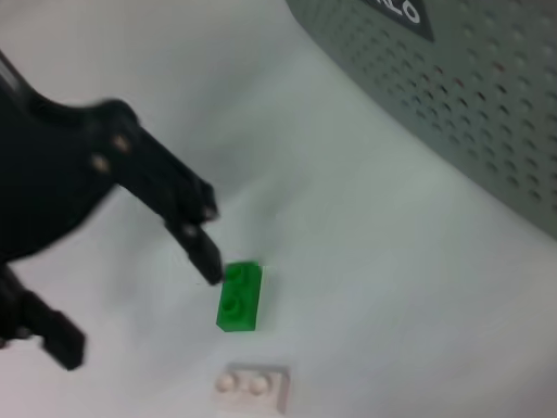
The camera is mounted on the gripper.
What's the depth to pixel 48,380? (Unit: centimetres) -> roughly 33.1 cm
which of pixel 133,220 and pixel 369,414 does the camera see from farther away -> pixel 133,220
Does pixel 377,128 appear deeper in the image than pixel 491,336? -> yes
What distance is pixel 367,283 from the camera at? (Unit: centimetres) -> roughly 28.9 cm
